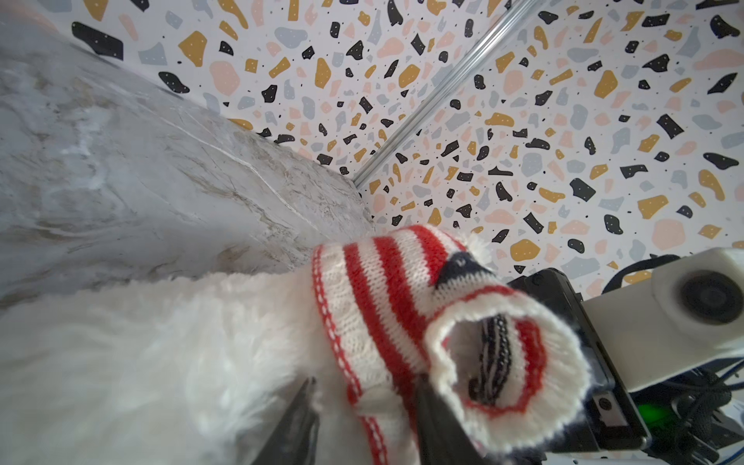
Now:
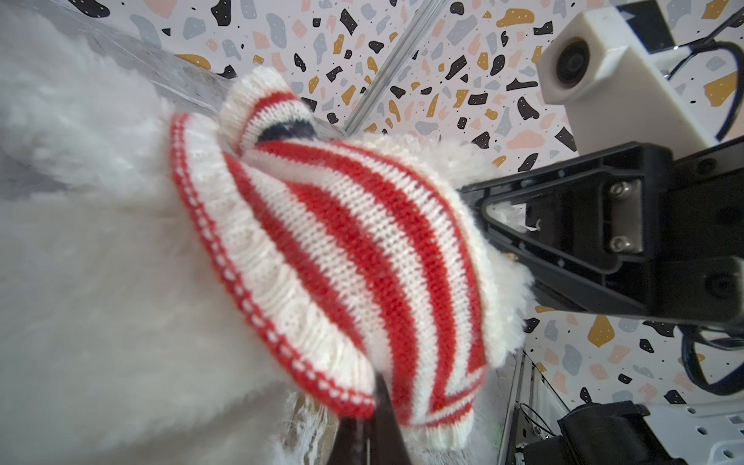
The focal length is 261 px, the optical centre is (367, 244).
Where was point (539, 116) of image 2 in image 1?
[512, 200]
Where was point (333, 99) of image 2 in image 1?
[346, 157]
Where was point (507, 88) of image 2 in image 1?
[489, 173]
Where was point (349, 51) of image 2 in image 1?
[364, 124]
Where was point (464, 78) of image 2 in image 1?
[455, 158]
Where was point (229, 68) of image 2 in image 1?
[267, 129]
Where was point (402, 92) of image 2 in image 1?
[405, 159]
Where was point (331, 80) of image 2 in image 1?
[347, 143]
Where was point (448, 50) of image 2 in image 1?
[445, 134]
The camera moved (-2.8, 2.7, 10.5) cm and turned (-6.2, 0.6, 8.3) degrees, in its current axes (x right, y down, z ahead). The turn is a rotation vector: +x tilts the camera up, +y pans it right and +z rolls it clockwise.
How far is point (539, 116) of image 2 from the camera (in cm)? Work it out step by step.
In image 1: (512, 200)
Lens distortion: small, but non-square pixels can throw off triangulation
Depth ~ 59.2 cm
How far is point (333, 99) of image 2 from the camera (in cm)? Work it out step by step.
In image 1: (346, 157)
Lens distortion: small, but non-square pixels can throw off triangulation
Depth ~ 71.0 cm
